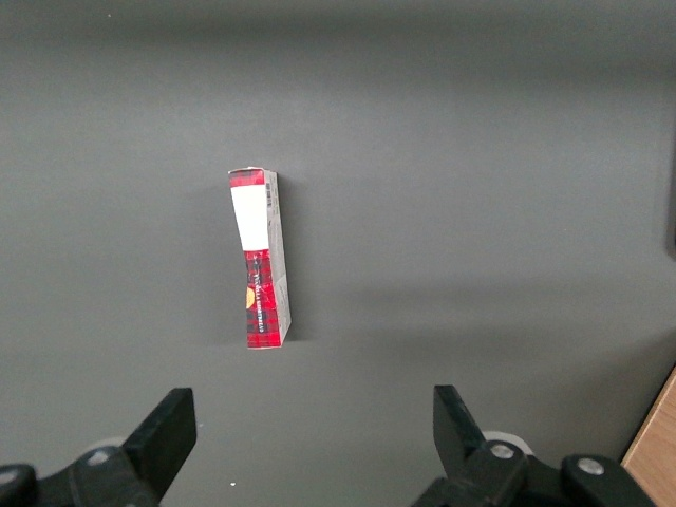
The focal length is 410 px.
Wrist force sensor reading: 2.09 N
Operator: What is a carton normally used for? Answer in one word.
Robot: Packaging
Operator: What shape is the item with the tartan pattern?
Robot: A long, narrow rectangular box
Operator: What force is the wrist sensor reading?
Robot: 2.09 N
Operator: What is the Euclidean distance between the spot at pixel 294,20 and the red-and-grey carton at 261,259 in millimetres?
Robot: Around 287 millimeters.
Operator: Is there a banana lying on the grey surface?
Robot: No, there is no banana on it.
Operator: Depth to the spot at pixel 83,380, please. In millimetres, please.
Robot: That's 571 millimeters.
Operator: Need depth of the spot at pixel 294,20 from the camera. In millimetres, please.
Robot: About 485 millimeters.
Operator: In this picture, how far from the camera is the red-and-grey carton at 261,259 in millimetres?
Robot: Around 473 millimeters.
